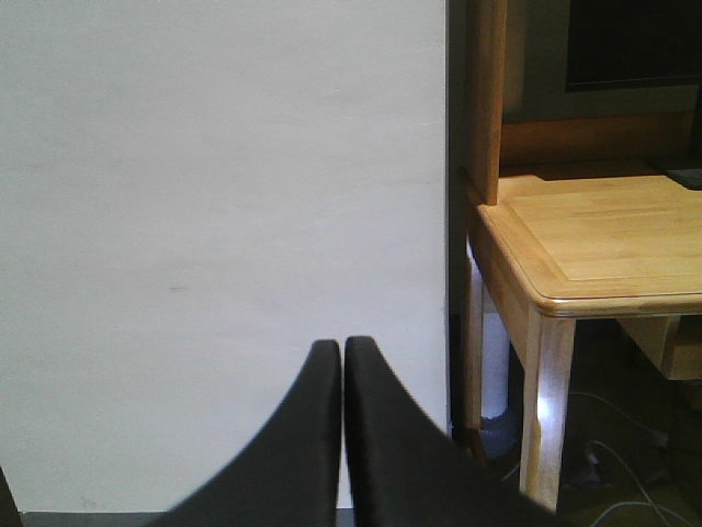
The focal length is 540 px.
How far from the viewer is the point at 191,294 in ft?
3.000

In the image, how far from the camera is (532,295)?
597 mm

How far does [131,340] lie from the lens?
0.953m

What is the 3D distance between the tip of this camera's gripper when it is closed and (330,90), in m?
0.702

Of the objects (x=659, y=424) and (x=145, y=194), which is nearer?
(x=145, y=194)

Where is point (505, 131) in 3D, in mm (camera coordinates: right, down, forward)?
(300, -198, 1002)

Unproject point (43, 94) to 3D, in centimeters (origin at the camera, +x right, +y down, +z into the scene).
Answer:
(-42.9, -20.9, 79.4)

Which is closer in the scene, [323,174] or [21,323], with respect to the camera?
[323,174]

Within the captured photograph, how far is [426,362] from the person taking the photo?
3.119ft

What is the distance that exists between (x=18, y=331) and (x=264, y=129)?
0.573 meters

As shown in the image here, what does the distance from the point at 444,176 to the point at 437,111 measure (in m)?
0.096

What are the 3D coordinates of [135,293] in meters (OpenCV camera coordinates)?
(-0.343, 0.090, 0.917)

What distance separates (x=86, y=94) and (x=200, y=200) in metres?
0.217

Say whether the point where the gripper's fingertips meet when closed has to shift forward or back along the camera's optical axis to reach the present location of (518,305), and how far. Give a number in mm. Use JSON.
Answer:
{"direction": "forward", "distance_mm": 539}

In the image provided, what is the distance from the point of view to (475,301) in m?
1.068

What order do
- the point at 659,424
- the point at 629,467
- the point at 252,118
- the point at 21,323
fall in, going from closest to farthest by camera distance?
1. the point at 252,118
2. the point at 21,323
3. the point at 629,467
4. the point at 659,424

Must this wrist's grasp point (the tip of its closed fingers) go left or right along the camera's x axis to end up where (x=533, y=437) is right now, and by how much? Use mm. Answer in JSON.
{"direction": "right", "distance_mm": 237}

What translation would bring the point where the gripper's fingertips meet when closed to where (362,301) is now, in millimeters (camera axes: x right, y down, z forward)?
(36, 73, 788)

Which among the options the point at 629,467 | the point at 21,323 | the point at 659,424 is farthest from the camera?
the point at 659,424

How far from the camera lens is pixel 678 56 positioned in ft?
2.676

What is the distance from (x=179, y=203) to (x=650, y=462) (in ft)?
3.887

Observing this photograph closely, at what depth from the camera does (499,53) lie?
2.472ft

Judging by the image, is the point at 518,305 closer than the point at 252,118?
Yes

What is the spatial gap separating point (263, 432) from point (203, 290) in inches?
33.88

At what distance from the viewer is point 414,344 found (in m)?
0.937

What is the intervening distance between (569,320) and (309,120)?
1.448 feet

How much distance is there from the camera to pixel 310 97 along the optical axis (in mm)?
784
